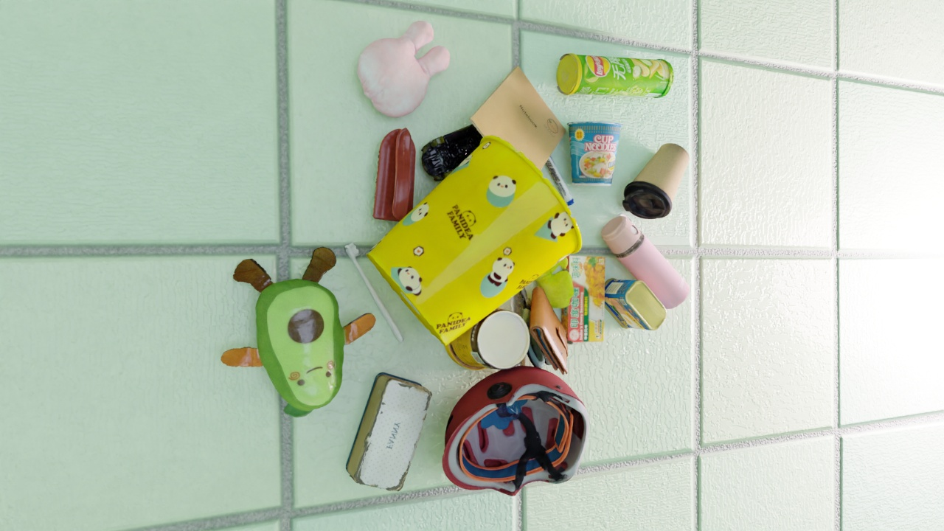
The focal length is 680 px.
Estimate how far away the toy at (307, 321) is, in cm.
99.2
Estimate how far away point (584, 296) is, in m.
1.212
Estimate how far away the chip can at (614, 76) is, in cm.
122.7
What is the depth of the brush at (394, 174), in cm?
106.1
